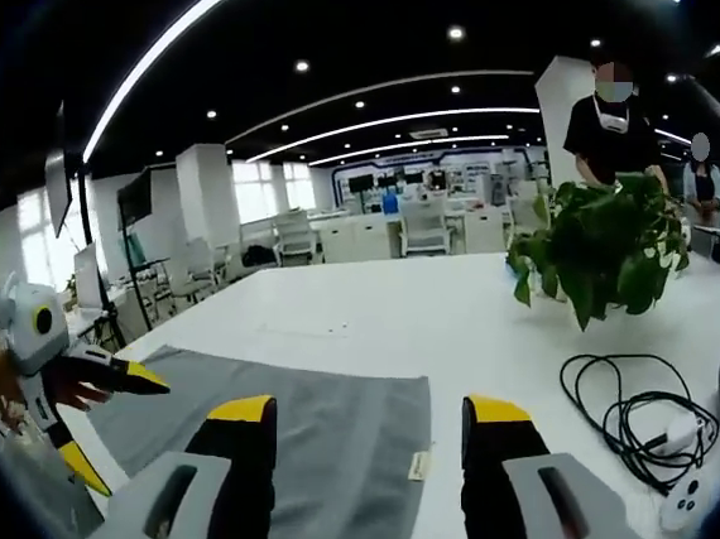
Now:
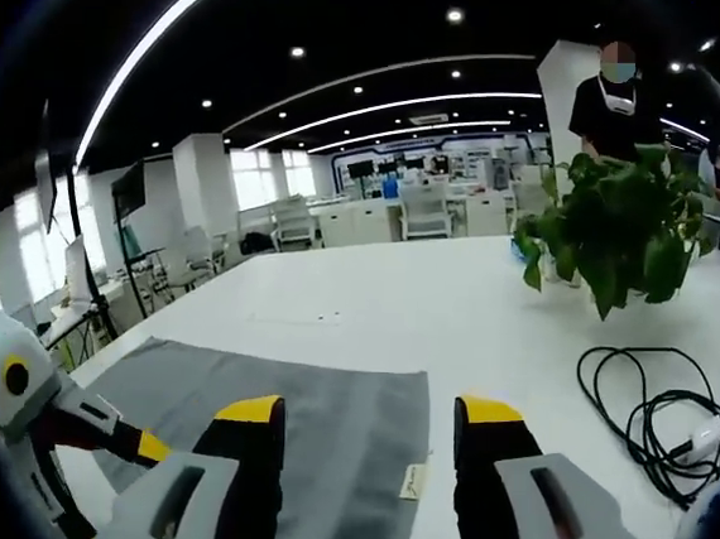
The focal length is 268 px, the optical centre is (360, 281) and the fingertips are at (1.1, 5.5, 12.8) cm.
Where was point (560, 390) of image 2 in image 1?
[544, 392]
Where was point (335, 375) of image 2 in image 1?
[347, 381]
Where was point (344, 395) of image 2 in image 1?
[356, 398]
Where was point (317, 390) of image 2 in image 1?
[333, 394]
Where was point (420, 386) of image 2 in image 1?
[422, 389]
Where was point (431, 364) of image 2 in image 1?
[431, 370]
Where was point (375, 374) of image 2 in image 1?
[382, 379]
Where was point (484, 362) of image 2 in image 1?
[478, 369]
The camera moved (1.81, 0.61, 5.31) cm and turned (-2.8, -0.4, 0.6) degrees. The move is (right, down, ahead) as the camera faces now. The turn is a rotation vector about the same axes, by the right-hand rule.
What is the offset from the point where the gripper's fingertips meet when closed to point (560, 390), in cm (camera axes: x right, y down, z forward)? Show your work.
In image 1: (544, 392)
Lens distortion: too large to triangulate
Depth ≈ 23.9 cm
Right of the camera ≈ 24.3 cm
Down from the camera ≈ 13.4 cm
Offset = (right, down, depth) - fingertips = (24.3, 13.4, 23.9) - (1.1, 5.5, 12.8) = (23.2, 7.9, 11.1) cm
Would the fingertips close on that exact spot? no
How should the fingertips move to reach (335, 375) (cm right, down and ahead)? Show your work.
In image 1: (347, 381)
Lens distortion: small
With the camera's turn undone = (347, 381) rotated by (2.8, 0.4, -0.6) degrees = (350, 366)
Disparity in x = 350 - 335 = 15 px
Pixels from centre = 350 - 360 = -10 px
Depth = (focal length * move right - pixels from centre * move ahead) / disparity = (268 * 1.81 - (-10) * 5.31) / 15 = (485.08 - (-53.1)) / 15 = 538.18 / 15 = 35.9 cm
Right of the camera ≈ -3.6 cm
Down from the camera ≈ 13.3 cm
Offset = (right, down, depth) - fingertips = (-3.6, 13.3, 35.9) - (1.1, 5.5, 12.8) = (-4.7, 7.8, 23.1) cm
Would the fingertips close on that exact spot? no
